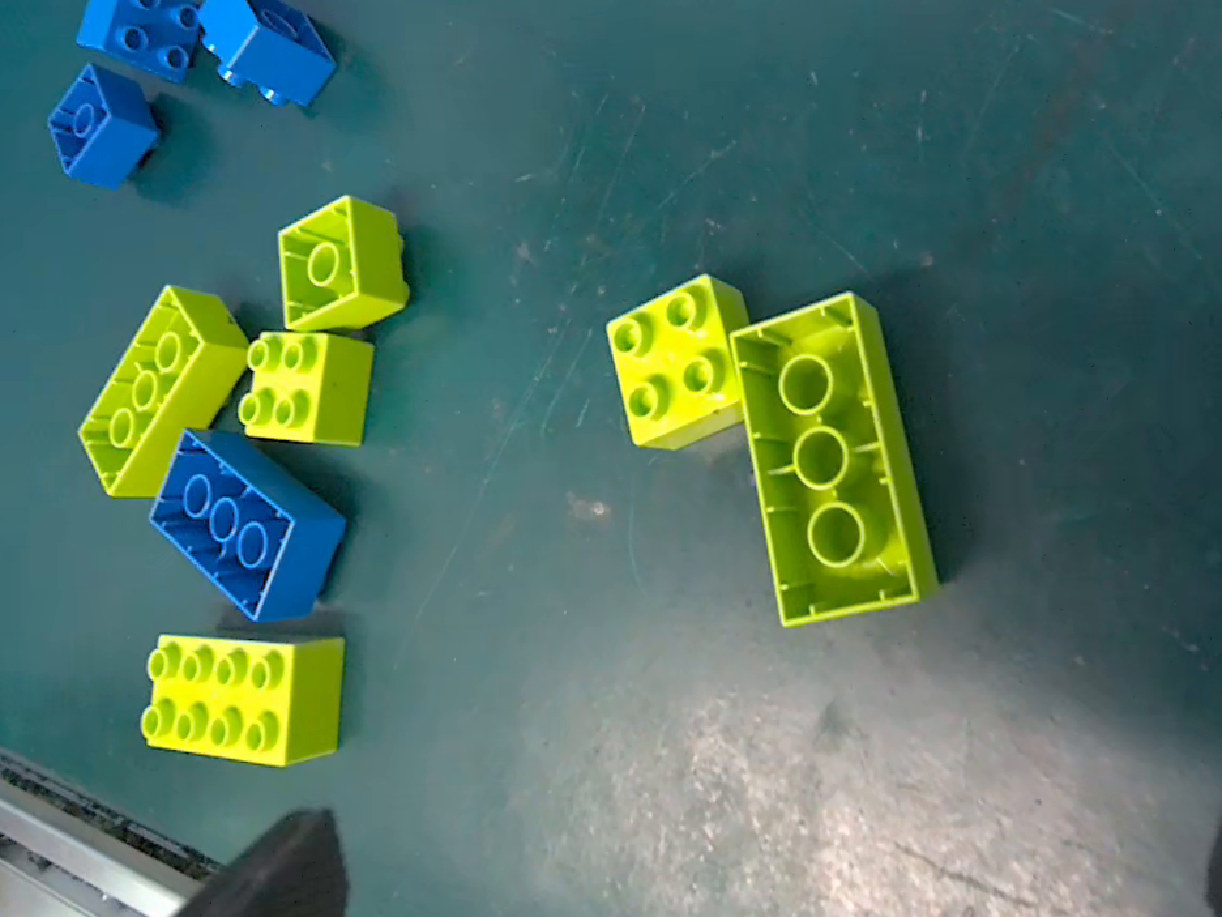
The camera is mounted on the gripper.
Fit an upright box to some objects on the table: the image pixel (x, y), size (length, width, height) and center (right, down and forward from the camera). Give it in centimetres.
- lime green toy brick: [841, 511], [6.5, 3.5, 2.3], [5.2, -0.2, 19.8] cm
- lime green toy brick: [678, 378], [3.3, 3.3, 2.3], [2.2, -2.3, 21.9] cm

